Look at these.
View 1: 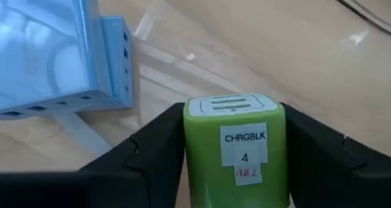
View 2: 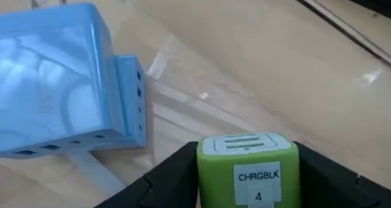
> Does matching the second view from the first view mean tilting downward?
no
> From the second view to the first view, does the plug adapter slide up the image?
yes
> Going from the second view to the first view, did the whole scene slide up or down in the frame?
up
